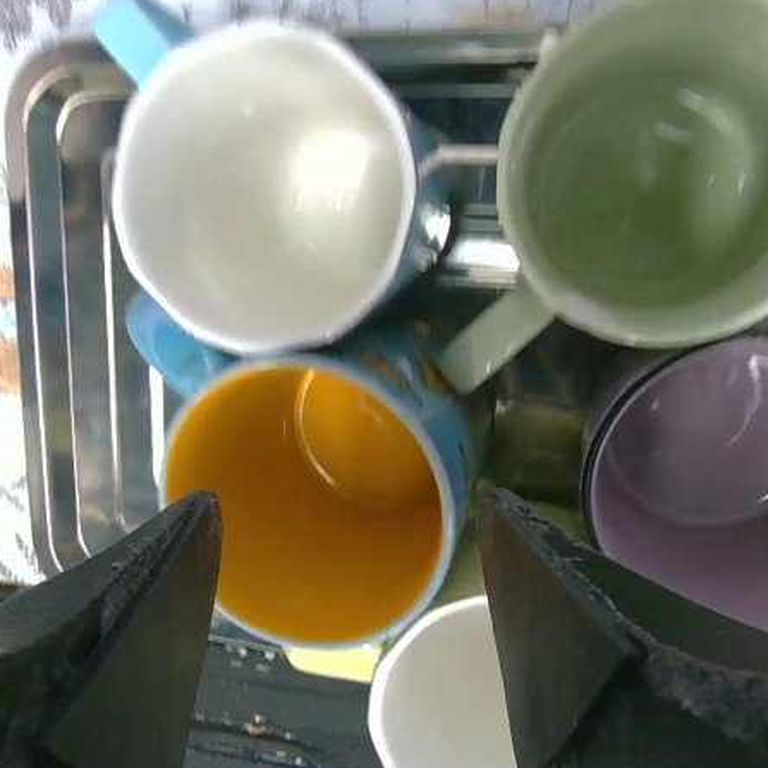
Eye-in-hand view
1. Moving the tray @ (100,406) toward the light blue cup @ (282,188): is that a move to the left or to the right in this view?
right
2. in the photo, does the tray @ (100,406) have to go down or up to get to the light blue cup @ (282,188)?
up
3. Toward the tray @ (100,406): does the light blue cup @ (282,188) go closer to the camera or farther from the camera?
farther
